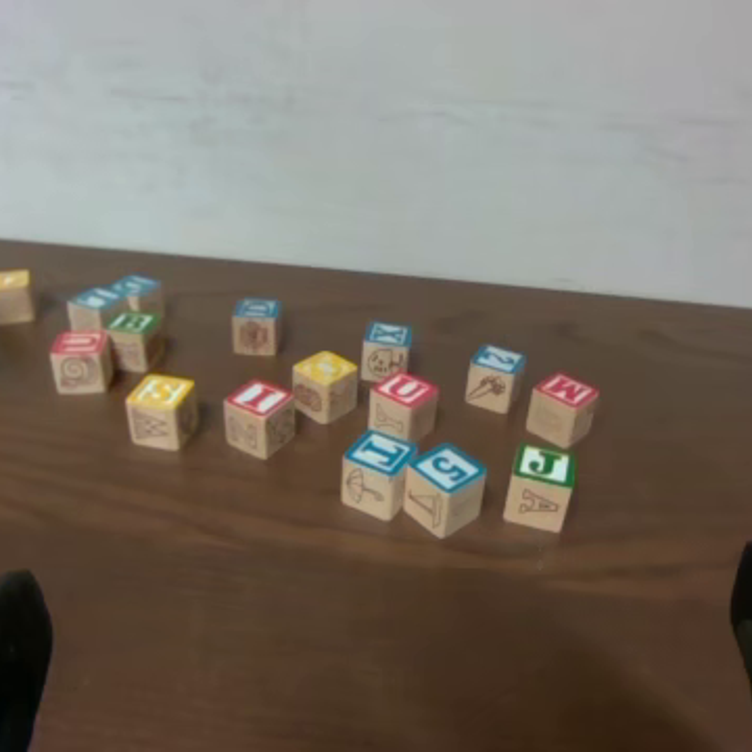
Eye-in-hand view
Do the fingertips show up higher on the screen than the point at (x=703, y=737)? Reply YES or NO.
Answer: YES.
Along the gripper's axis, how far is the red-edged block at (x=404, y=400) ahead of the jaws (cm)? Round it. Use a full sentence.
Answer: The along-axis distance from the fingertips to the red-edged block at (x=404, y=400) works out to 28 cm.
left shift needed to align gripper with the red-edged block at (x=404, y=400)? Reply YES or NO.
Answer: NO
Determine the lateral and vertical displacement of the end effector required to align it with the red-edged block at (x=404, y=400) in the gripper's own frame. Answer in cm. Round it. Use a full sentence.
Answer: The sideways and vertical offset from the gripper's axis to the red-edged block at (x=404, y=400) is 2 cm to the right and 11 cm down.
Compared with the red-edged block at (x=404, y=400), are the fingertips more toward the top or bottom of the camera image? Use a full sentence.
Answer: The fingertips are nearer the bottom of the camera image than the red-edged block at (x=404, y=400).
